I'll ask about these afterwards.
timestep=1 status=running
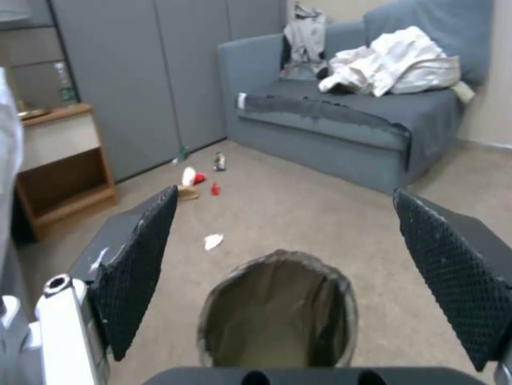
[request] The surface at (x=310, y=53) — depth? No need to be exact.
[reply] 6 feet
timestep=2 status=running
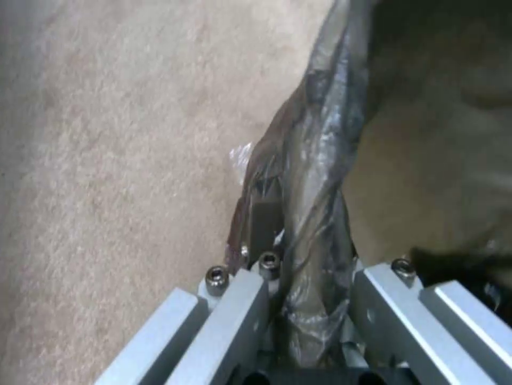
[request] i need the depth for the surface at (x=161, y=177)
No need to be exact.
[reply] 1 foot
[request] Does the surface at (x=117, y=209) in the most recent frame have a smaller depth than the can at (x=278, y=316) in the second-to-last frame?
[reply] yes
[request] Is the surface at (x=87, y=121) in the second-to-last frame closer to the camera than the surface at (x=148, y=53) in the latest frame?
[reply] no
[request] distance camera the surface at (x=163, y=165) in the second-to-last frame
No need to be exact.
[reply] 6 feet
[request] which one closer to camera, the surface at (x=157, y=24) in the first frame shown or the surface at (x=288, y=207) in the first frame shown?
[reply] the surface at (x=288, y=207) in the first frame shown
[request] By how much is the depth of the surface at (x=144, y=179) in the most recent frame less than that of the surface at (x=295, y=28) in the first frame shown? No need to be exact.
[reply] 5 feet
